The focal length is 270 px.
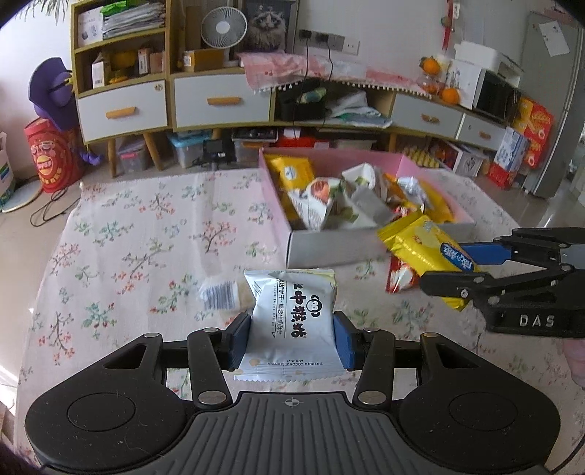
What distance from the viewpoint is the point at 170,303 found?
0.741 feet

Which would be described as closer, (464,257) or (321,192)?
(464,257)

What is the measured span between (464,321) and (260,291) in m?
0.214

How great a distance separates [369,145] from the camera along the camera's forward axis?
3.890ft

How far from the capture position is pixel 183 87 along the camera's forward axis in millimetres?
772

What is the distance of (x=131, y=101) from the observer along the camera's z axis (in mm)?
735

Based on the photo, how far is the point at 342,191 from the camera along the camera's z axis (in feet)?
0.781

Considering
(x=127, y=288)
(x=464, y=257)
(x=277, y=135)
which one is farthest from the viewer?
(x=277, y=135)

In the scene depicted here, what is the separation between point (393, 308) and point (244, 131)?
3.187ft

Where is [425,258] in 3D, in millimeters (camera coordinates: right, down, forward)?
(92, 4, 175)

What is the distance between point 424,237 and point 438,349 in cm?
12.1

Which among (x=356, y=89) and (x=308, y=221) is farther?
(x=356, y=89)

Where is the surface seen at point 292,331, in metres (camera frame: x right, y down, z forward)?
(-0.001, 0.042, 0.140)

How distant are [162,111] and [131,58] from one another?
31.2cm

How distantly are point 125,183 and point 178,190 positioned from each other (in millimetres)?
98

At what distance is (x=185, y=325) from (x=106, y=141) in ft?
3.454

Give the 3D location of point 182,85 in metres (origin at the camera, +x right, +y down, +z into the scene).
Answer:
(-0.386, -0.582, 0.767)

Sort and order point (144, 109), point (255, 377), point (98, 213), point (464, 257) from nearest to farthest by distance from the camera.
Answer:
point (255, 377) < point (464, 257) < point (98, 213) < point (144, 109)

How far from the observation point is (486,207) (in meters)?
0.434

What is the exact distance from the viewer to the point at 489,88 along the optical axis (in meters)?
0.964

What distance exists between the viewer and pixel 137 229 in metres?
0.291

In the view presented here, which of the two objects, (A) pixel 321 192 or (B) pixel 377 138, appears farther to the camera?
(B) pixel 377 138

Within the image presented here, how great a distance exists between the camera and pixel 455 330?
22.5 cm
